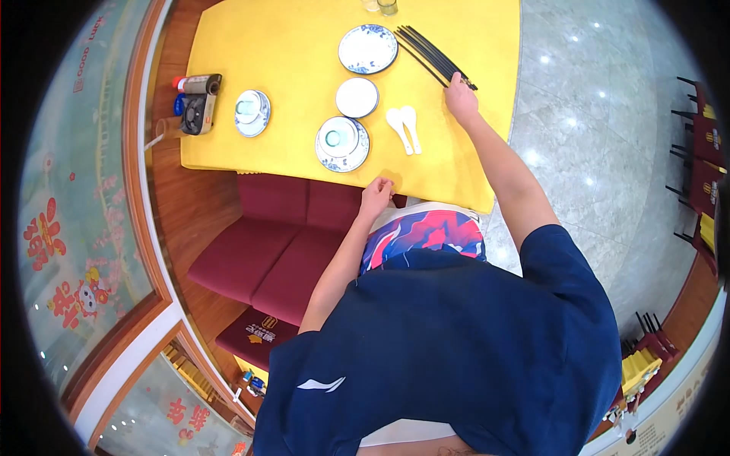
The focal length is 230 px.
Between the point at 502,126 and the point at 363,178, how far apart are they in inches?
17.24

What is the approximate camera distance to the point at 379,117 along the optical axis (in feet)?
1.922

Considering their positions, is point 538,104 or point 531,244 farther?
point 538,104

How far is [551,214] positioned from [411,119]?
0.442 meters

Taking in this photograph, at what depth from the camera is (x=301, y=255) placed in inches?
33.17

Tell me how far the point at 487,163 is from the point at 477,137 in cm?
6.4

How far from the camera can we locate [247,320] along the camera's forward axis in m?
1.193

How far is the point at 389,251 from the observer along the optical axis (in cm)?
47.2

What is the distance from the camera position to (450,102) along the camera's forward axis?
470mm

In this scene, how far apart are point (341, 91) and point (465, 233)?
0.467 m

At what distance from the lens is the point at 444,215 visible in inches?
20.56

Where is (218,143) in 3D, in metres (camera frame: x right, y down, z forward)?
(-0.619, -0.351, 0.705)

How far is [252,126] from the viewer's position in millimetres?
643

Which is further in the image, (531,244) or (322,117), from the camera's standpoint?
(322,117)

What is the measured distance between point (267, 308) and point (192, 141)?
0.757 metres

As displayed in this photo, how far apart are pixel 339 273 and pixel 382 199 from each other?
21.9cm

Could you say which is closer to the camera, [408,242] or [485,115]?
[408,242]

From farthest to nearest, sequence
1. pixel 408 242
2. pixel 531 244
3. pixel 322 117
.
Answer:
pixel 322 117, pixel 408 242, pixel 531 244

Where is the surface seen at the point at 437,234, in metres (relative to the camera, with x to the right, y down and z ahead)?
(0.124, 0.002, 0.468)

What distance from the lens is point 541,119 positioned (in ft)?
3.401

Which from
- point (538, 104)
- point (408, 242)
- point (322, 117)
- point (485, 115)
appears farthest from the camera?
point (538, 104)

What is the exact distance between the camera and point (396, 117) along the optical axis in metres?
0.574

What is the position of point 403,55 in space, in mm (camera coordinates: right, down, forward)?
(71, -489, 500)
